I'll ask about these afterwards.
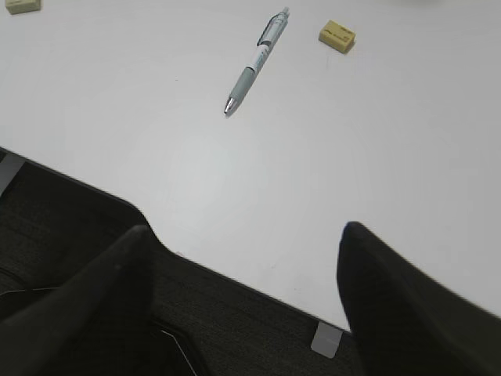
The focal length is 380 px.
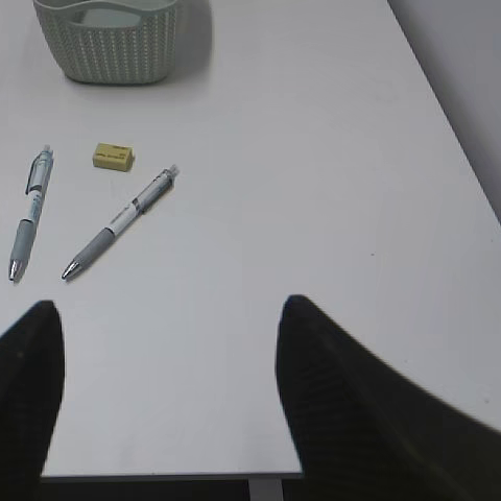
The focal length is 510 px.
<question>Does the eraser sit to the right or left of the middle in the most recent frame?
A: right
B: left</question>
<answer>B: left</answer>
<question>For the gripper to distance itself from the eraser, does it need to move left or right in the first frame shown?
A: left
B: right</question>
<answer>A: left</answer>
